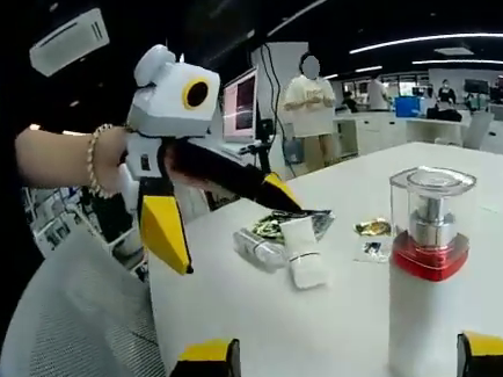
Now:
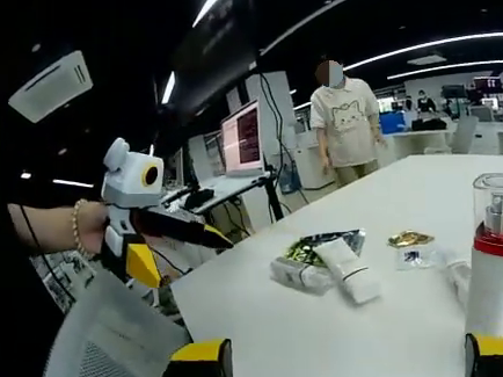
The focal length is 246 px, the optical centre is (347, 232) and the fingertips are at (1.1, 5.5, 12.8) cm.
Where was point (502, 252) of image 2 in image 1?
[422, 271]
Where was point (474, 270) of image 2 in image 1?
[392, 283]
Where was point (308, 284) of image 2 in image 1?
[261, 260]
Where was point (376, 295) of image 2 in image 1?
[320, 282]
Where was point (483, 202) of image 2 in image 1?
[408, 202]
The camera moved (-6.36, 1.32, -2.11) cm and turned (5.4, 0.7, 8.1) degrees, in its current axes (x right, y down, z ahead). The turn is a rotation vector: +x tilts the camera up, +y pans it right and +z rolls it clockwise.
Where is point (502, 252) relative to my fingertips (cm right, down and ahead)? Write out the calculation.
Match in image 1: (422, 271)
Lens distortion: too large to triangulate
Estimated depth ≈ 14.1 cm
Right of the camera ≈ 10.4 cm
Down from the camera ≈ 1.3 cm
From the fingertips = (right, down, depth) − fingertips = (10.4, 1.3, 14.1) − (1.1, 5.5, 12.8) = (9.3, -4.2, 1.3) cm
Between the fingers? no
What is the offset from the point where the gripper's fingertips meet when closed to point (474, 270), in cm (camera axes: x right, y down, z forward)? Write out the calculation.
Match in image 1: (392, 283)
Lens distortion: too large to triangulate
Estimated depth ≈ 16.7 cm
Right of the camera ≈ 9.6 cm
Down from the camera ≈ 2.9 cm
From the fingertips = (right, down, depth) − fingertips = (9.6, 2.9, 16.7) − (1.1, 5.5, 12.8) = (8.5, -2.6, 3.9) cm
Between the fingers? no
